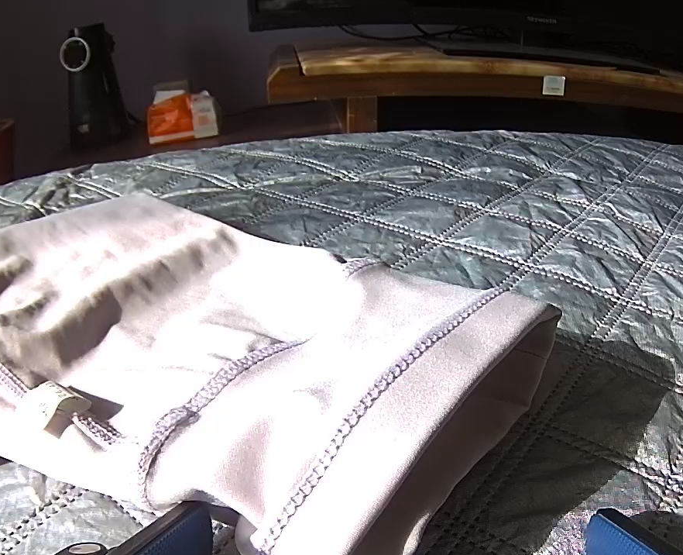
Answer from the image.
3D distance between the surface at column 612, row 335 and the surface at column 356, row 341 ... 11.6 centimetres
the surface at column 657, row 36 depth from viewpoint ... 98.6 centimetres
Distance (the surface at column 143, row 336, the surface at column 42, row 132) ... 120.8 centimetres
